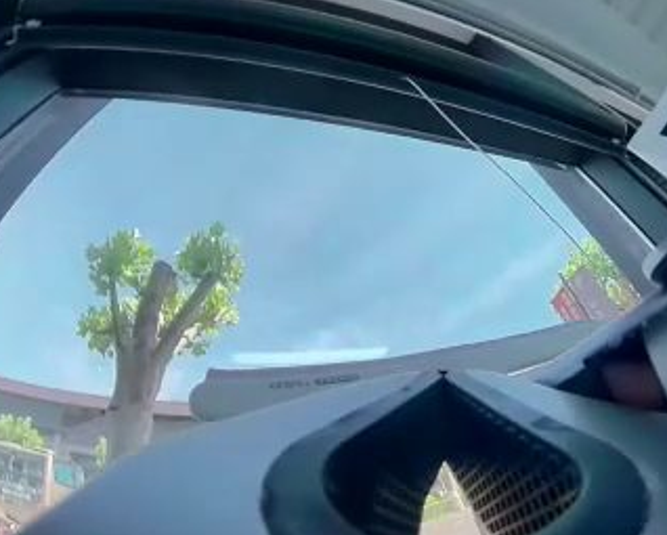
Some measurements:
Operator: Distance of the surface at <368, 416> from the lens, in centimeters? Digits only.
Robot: 8.0
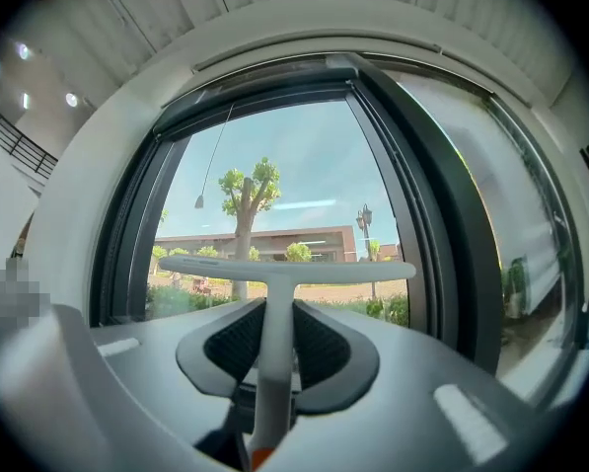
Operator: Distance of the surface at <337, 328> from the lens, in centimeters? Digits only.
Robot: 6.8
